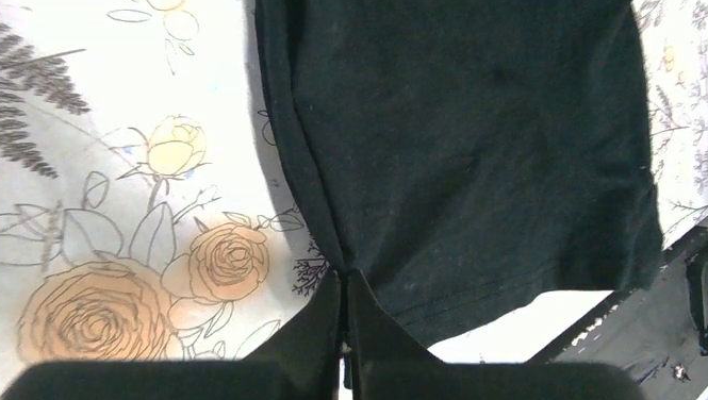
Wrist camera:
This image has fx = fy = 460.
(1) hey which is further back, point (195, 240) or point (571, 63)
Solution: I think point (571, 63).
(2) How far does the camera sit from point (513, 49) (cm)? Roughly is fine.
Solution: Its depth is about 19 cm.
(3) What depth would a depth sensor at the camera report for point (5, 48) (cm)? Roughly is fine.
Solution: The depth is 11 cm.
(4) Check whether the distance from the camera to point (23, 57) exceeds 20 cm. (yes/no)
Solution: No
